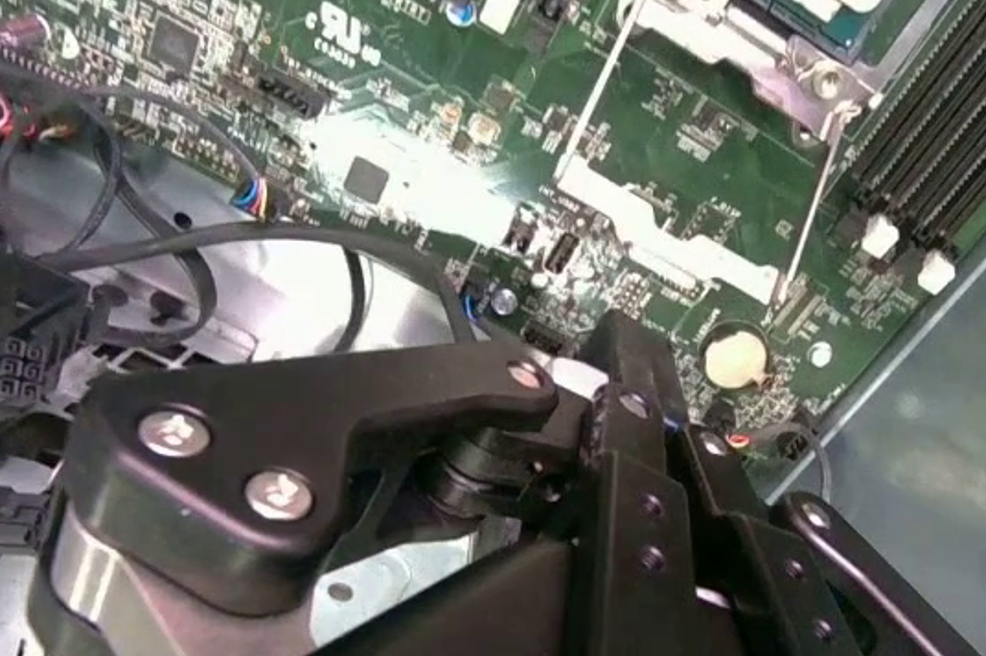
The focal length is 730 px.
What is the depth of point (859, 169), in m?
0.202
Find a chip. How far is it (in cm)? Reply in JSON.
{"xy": [171, 45], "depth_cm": 19.4}
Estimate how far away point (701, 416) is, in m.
0.248
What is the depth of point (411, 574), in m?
0.176
